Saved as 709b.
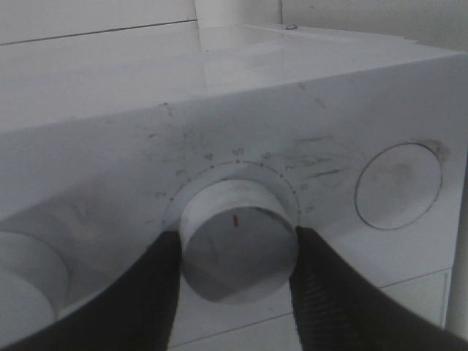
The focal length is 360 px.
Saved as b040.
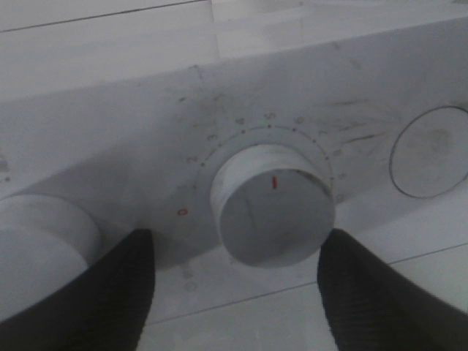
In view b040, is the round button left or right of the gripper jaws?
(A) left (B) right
B

